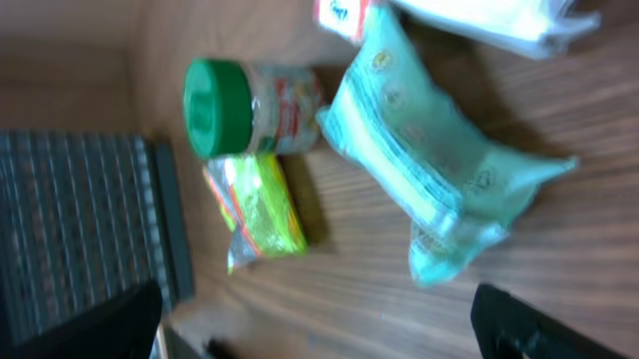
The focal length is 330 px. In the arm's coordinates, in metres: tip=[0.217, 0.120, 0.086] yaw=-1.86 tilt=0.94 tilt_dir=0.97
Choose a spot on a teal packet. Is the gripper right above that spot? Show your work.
Teal packet: pixel (462, 182)
Spot straight below the gripper: (443, 245)
Gap right in the image ≈ 0.006 m
Gap up in the image ≈ 0.028 m
Image right, in the arm's axes = (cos(yaw), sin(yaw)) = (cos(-1.86), sin(-1.86)) = (-0.285, -0.958)
Image up, in the arm's axes = (-sin(yaw), cos(yaw)) = (0.958, -0.285)
Move = gap right × image right + gap up × image up = 0.006 × (-0.285, -0.958) + 0.028 × (0.958, -0.285) = (0.025, -0.014) m
Goal = tip + move = (0.217, 0.120) + (0.025, -0.014) = (0.242, 0.106) m
Length of the move = √(0.025² + (-0.014)²) = 0.029 m
Lined up (within 0.02 m)? 0.029 ≥ 0.02, so no
